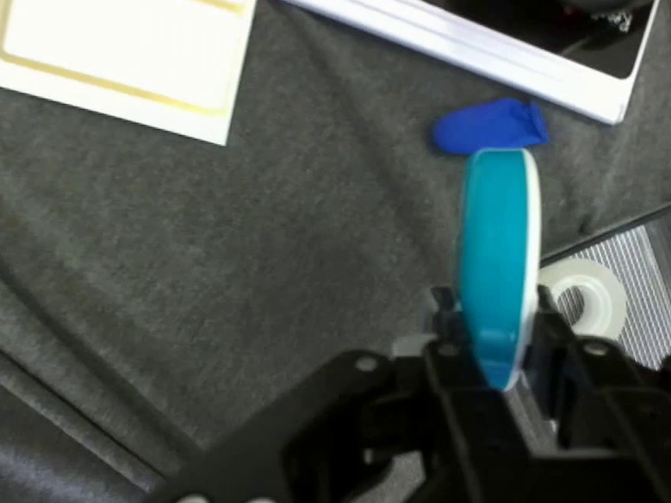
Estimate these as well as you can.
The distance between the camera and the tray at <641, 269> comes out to thirty-two centimetres.
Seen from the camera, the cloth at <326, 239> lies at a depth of thirty centimetres.
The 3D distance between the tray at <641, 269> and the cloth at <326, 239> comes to eighteen centimetres.
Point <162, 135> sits twenty-nine centimetres from the camera.
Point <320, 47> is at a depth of thirty centimetres.
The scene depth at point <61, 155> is twenty-nine centimetres.
